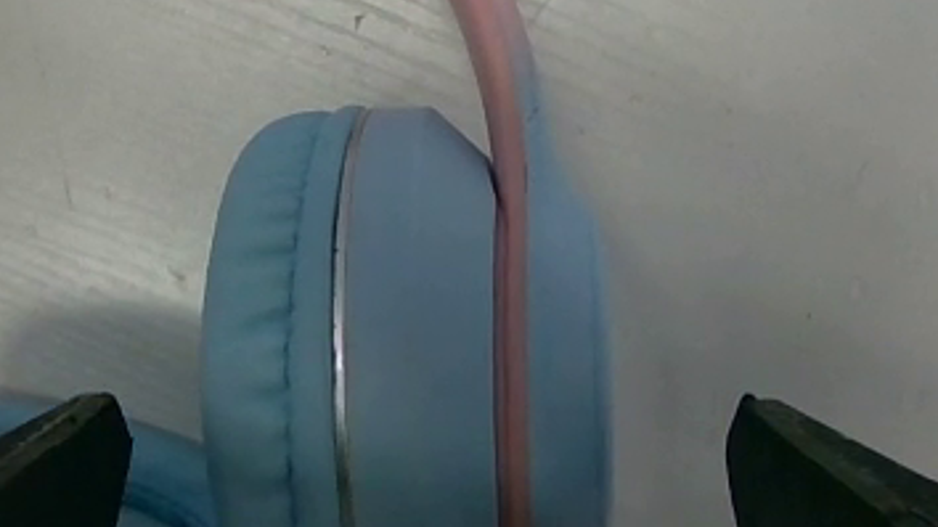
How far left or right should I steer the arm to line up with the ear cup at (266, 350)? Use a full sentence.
The left/right gap between the gripper fingers and the ear cup at (266, 350) measures 1.9 centimeters left.
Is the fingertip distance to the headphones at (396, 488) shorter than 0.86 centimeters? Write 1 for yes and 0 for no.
0
